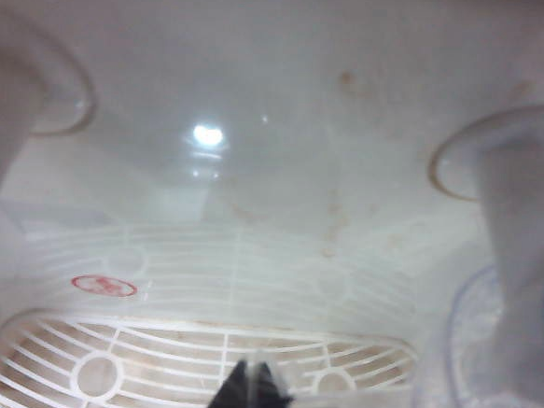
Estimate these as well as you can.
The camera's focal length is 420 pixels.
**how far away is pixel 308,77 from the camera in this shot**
3.0 inches

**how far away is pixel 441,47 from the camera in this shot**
2.7 inches

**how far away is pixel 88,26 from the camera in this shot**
2.8 inches

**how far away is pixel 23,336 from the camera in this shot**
8.5 inches

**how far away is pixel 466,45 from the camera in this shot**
2.7 inches

